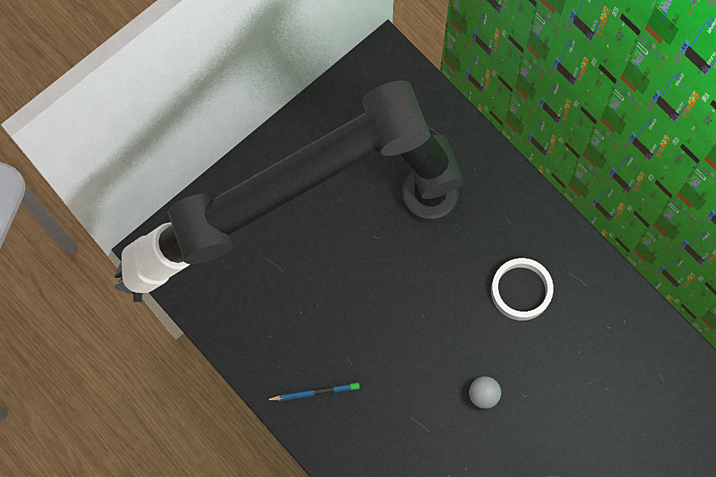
**Question:** depth check: the point at (186,210) beyond the point at (412,183)?
A. No B. Yes
**Answer:** A

**Question:** What's the z-distance of the pencil at (316,392) from the camera?
A. 1.9 m B. 1.3 m
**Answer:** A

**Question:** What is the depth value of the point at (165,215)?
A. 2.0 m B. 1.2 m
**Answer:** A

**Question:** Which of these two is further from the camera: the point at (616,126), the point at (99,386)?
A. the point at (99,386) B. the point at (616,126)
**Answer:** A

**Question:** Based on this photo, what's the distance between the ball at (485,392) and the point at (99,386)?
A. 1.1 m B. 1.7 m C. 2.6 m
**Answer:** A

**Question:** Along the viewing direction, how far away is the ball at (485,392)?
A. 0.4 m B. 1.8 m C. 0.9 m D. 0.2 m
**Answer:** B

**Question:** Tell me the distance from the camera to the point at (322,382).
A. 3.0 m B. 1.9 m
**Answer:** B

**Question:** distance from camera to the point at (437,185)?
A. 0.9 m B. 0.2 m C. 0.5 m D. 1.8 m
**Answer:** D

